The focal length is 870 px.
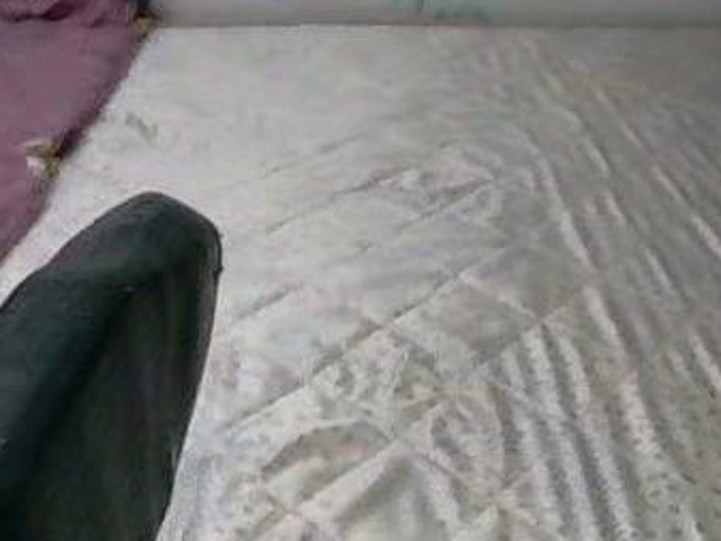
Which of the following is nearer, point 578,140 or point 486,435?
point 486,435

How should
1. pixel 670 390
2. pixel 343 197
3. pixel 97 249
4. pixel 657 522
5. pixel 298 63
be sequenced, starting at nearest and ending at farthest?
pixel 97 249 < pixel 657 522 < pixel 670 390 < pixel 343 197 < pixel 298 63

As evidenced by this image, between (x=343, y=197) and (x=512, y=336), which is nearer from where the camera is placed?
(x=512, y=336)

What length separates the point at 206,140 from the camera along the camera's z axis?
41.50 inches

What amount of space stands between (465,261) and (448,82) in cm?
45.0

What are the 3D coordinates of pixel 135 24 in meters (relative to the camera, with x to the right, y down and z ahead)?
(-0.335, -0.370, 1.315)

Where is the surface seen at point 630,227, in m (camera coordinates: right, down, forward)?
(0.279, -0.044, 0.878)

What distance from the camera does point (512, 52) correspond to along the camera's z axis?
1.298 metres

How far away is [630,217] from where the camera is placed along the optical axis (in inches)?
35.22

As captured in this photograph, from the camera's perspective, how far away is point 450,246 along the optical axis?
2.798ft

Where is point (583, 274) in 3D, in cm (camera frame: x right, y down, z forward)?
(21.1, 0.4, 81.1)

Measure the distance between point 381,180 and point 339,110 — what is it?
20.0cm

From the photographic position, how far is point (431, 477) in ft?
2.018

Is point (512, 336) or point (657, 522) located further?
point (512, 336)

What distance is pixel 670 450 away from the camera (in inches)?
24.63

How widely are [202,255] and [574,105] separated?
1103mm

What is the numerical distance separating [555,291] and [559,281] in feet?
0.056

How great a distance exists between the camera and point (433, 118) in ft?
3.607

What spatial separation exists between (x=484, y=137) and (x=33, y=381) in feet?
3.335

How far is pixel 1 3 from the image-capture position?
4.247ft

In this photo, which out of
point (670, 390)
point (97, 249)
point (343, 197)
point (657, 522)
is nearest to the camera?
point (97, 249)

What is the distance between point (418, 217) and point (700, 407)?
1.154 feet

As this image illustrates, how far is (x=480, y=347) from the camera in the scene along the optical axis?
0.726 metres
